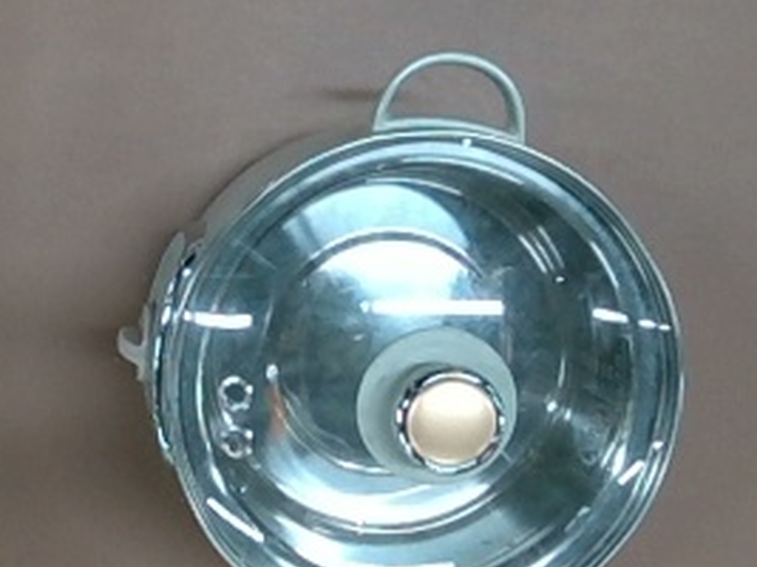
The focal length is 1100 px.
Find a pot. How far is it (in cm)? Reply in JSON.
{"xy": [406, 344], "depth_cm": 47.3}
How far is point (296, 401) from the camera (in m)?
0.588
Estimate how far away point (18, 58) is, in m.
0.607
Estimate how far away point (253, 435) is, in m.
0.497
